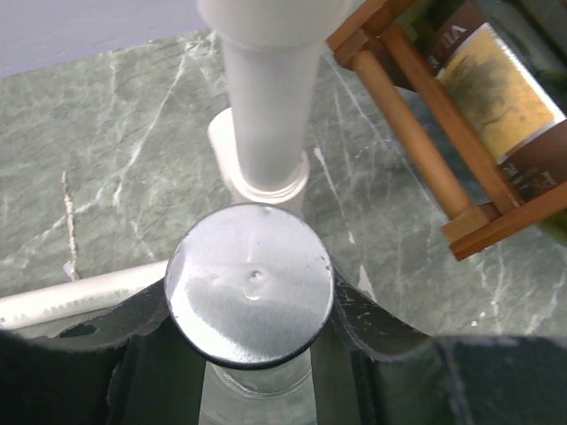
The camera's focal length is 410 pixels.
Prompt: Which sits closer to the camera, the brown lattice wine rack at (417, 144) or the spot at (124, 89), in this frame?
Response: The brown lattice wine rack at (417, 144)

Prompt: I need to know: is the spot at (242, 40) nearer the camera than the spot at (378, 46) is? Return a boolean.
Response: True

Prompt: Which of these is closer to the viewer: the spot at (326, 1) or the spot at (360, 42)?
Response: The spot at (326, 1)

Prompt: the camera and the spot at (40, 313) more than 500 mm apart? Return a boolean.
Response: False

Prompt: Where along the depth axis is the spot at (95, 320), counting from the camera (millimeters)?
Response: Roughly 82 mm

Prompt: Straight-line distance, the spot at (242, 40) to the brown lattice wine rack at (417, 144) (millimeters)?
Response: Roughly 133 mm

